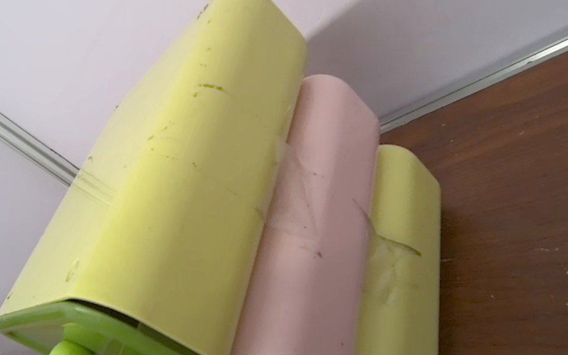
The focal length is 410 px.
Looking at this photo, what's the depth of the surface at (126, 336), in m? 0.151 m.
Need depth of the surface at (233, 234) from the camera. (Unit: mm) 184 mm.
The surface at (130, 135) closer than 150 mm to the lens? No.
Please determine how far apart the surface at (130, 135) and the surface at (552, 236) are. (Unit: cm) 27.5 cm.
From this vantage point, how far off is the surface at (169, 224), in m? 0.166 m.
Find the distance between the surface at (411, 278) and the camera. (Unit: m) 0.262 m.
